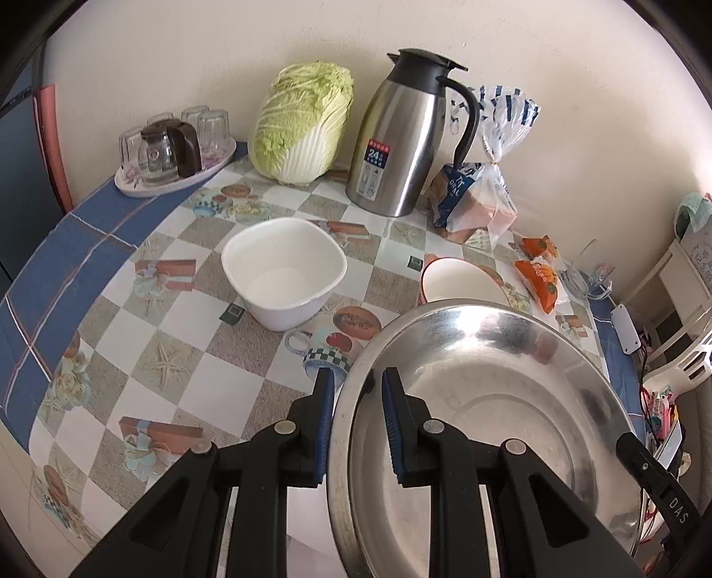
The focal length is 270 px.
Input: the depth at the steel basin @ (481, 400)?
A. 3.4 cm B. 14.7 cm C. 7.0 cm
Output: B. 14.7 cm
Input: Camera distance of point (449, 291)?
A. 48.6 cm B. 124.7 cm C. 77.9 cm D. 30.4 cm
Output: D. 30.4 cm
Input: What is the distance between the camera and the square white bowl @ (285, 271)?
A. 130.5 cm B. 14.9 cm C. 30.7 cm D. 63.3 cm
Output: C. 30.7 cm
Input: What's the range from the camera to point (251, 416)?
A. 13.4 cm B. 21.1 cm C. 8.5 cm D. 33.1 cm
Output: B. 21.1 cm
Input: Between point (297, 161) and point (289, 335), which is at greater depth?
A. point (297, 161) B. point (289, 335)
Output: A. point (297, 161)
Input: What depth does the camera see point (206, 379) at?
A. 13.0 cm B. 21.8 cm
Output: B. 21.8 cm
